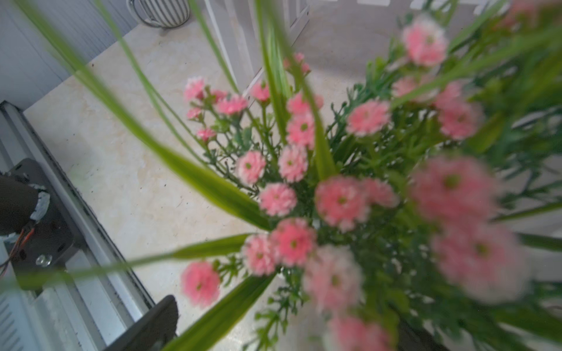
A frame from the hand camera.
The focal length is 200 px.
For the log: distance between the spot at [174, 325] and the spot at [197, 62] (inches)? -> 14.6 in.
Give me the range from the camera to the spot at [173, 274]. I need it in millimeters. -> 204 mm.
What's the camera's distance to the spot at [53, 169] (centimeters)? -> 29.2 cm.
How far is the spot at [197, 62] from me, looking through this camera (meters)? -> 0.341 m.
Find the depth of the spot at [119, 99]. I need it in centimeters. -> 33.3 cm.
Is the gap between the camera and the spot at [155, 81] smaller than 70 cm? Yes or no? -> Yes.
